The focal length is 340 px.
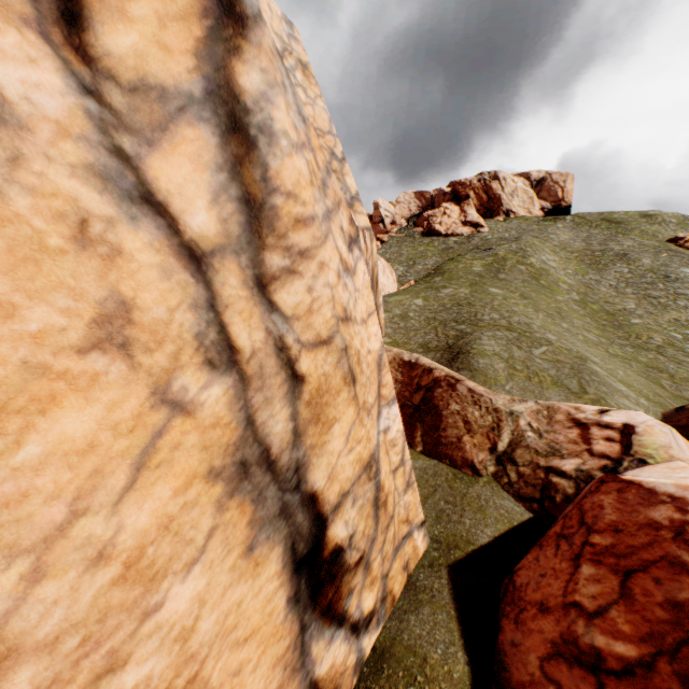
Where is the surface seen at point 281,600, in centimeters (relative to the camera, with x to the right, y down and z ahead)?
(-86, 350, 471)

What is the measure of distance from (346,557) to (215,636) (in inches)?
112

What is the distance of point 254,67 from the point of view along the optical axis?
3811 millimetres

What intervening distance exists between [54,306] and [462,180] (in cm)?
8472

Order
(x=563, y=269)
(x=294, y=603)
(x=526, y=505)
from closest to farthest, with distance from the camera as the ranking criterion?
(x=294, y=603), (x=526, y=505), (x=563, y=269)

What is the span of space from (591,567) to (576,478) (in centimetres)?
412

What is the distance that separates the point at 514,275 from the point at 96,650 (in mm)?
37205

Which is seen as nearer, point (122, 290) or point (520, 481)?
point (122, 290)

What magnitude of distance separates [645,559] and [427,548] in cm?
503

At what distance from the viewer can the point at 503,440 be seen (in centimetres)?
1209

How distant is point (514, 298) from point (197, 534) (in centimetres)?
2775

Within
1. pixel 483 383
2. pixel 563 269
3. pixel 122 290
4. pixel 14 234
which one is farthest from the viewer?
pixel 563 269

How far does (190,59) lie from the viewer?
332cm

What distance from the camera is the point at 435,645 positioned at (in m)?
7.11

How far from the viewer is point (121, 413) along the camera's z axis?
2.74 meters

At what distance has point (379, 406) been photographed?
24.2ft

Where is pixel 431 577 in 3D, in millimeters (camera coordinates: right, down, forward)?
(2193, 5899, 8719)

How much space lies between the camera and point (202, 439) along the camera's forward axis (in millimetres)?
3410

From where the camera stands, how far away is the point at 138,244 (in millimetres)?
2924

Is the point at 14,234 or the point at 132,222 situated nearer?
the point at 14,234

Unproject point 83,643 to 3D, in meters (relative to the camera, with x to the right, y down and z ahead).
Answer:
(-2.02, 2.31, 2.67)

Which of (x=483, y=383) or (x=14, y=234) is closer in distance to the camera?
(x=14, y=234)

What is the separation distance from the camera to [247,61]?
3740 mm
